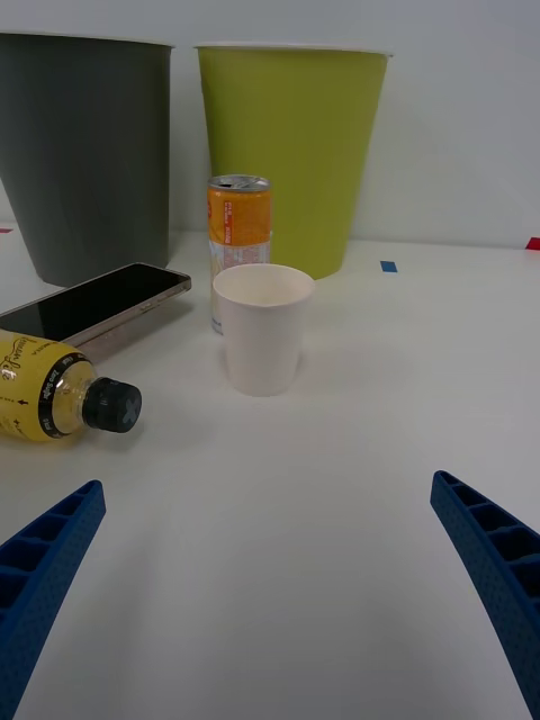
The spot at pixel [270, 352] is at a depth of 31.1 cm.
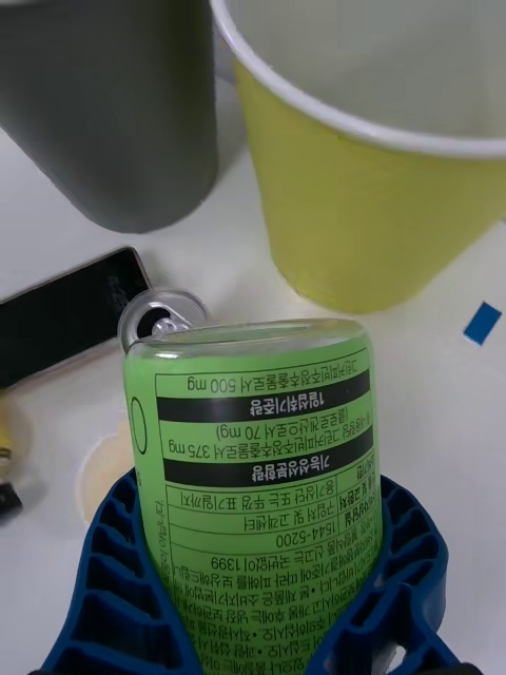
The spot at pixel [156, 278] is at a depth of 37.6 cm.
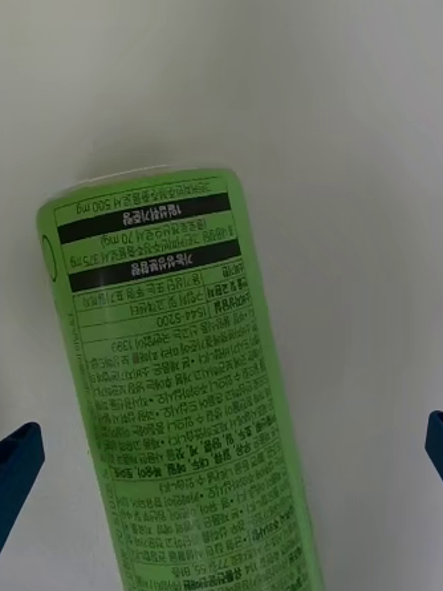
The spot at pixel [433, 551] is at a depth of 20.9 cm.
